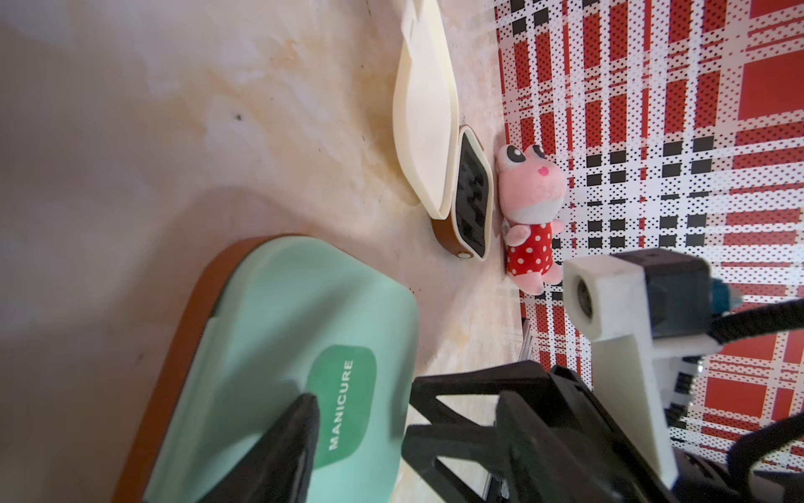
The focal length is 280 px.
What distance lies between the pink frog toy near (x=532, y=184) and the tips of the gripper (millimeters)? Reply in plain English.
The distance from the fingertips to the pink frog toy near (x=532, y=184) is 353 millimeters.
